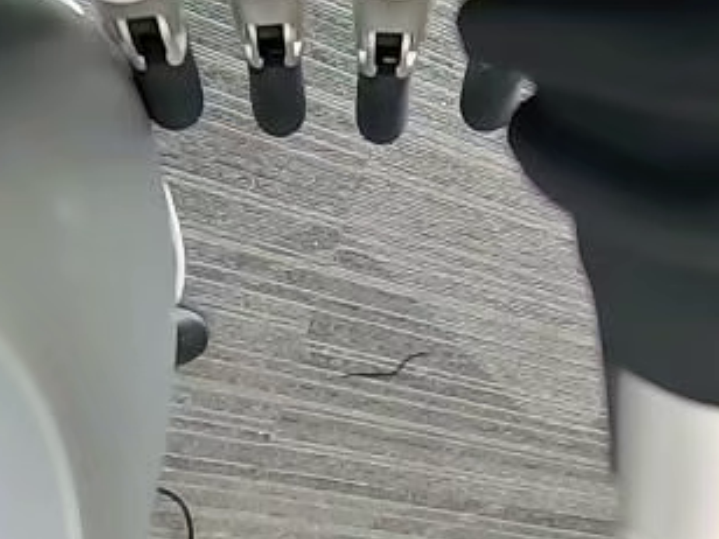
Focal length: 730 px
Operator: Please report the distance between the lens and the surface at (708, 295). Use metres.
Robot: 0.06 metres or so.
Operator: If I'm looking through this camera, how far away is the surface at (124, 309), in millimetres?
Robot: Its depth is about 106 millimetres.
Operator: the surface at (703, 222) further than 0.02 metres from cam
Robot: Yes.
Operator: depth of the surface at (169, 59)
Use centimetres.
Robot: Close to 15 centimetres.
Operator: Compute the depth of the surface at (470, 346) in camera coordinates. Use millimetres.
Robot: About 771 millimetres.
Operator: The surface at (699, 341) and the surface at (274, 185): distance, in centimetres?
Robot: ~61 centimetres
